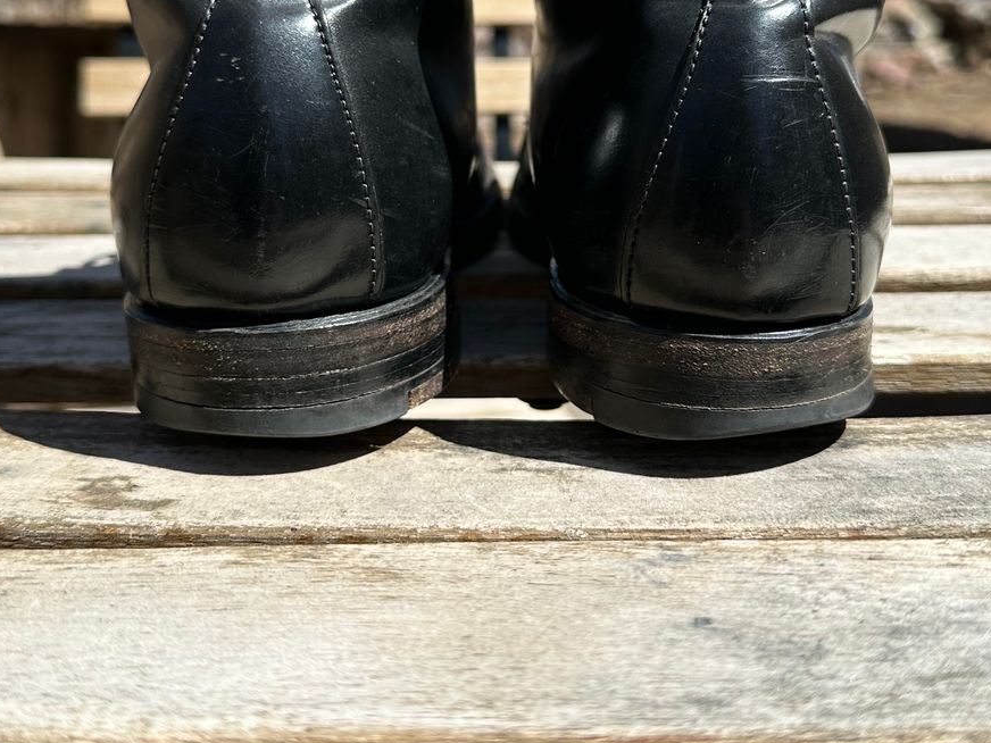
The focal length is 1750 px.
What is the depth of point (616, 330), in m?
0.391
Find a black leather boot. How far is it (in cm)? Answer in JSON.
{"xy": [291, 53], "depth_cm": 38.4}
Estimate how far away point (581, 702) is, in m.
0.319
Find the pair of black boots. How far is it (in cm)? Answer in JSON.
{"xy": [376, 51], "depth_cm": 39.7}
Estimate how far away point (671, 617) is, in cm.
34.3
